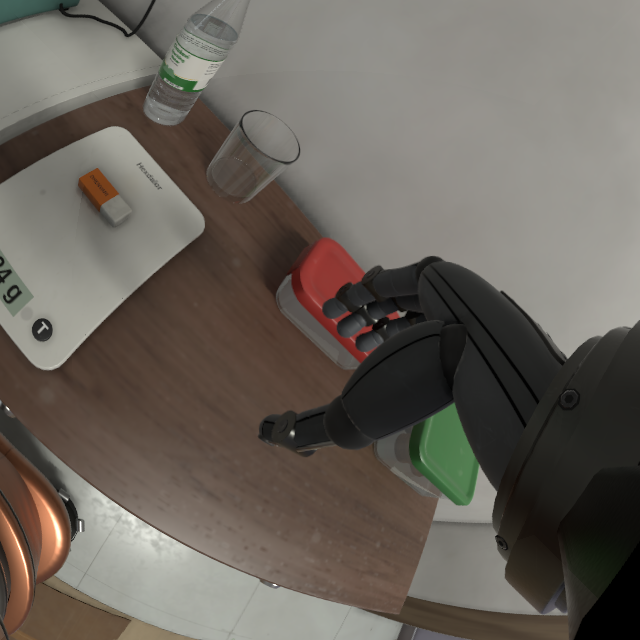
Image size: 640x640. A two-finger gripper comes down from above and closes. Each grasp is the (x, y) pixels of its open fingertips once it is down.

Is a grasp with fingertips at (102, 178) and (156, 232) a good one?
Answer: No

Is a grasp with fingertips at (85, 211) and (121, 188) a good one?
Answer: Yes

